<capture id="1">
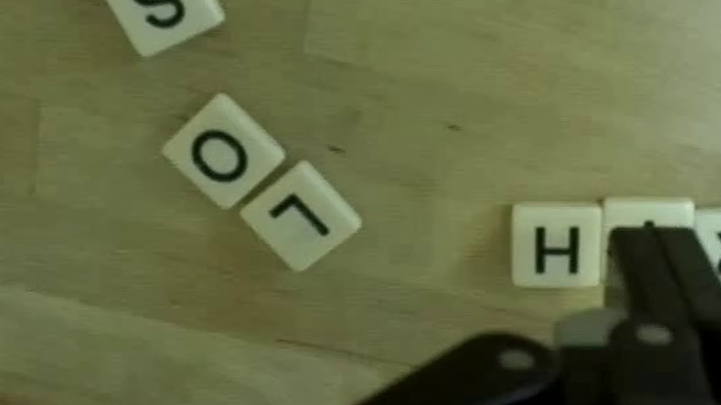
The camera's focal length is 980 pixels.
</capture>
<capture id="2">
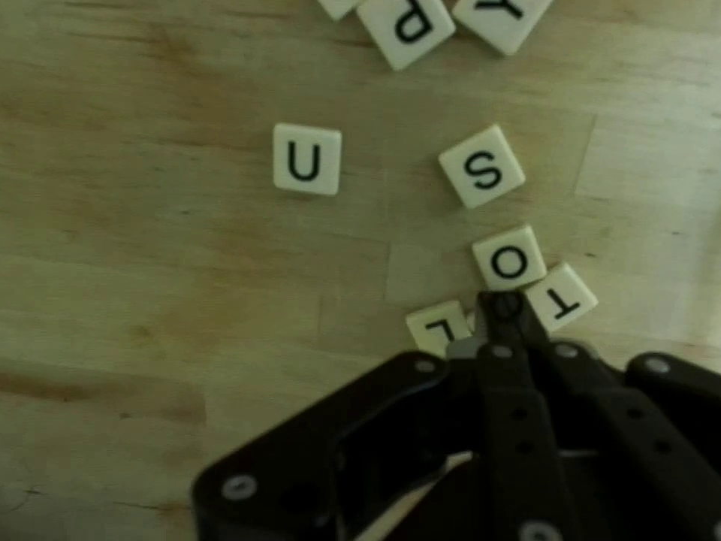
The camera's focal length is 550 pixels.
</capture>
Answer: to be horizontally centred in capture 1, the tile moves right.
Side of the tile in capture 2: right.
